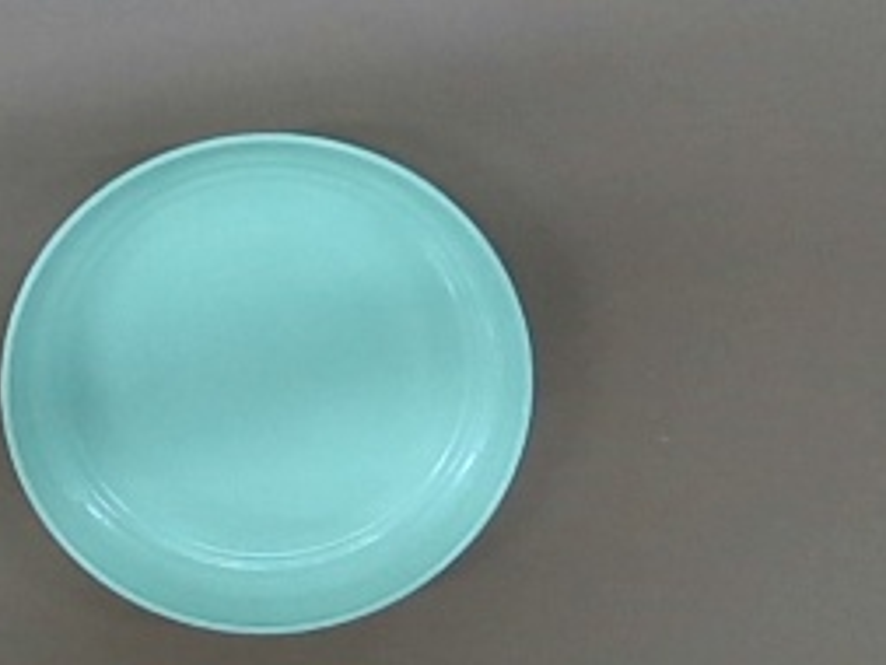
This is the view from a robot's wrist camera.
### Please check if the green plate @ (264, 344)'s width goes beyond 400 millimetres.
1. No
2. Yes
1. No

